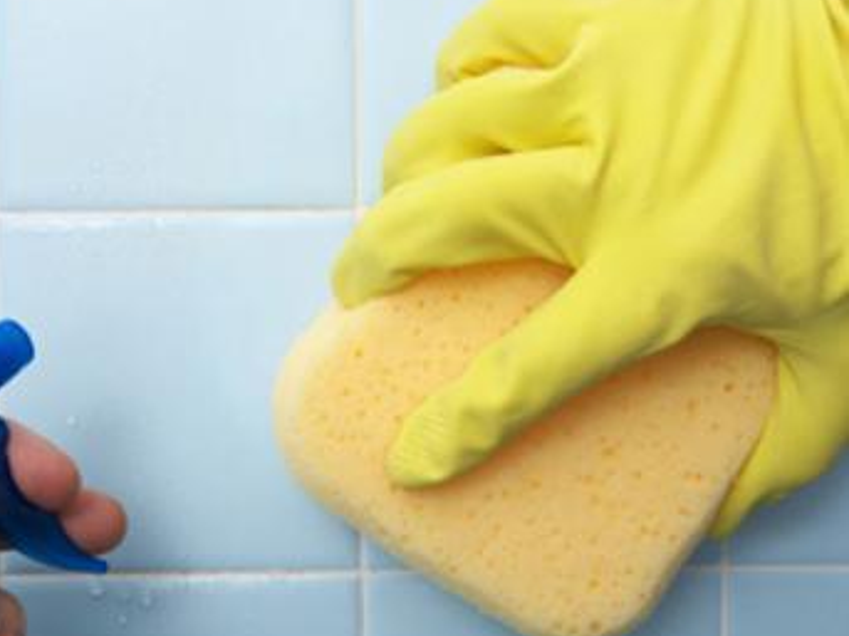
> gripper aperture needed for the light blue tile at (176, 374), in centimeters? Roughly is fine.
11 cm
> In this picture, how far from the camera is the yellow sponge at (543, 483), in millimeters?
463 mm
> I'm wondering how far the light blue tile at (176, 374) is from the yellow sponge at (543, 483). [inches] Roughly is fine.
4 in
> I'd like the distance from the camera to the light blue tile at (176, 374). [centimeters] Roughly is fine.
50 cm
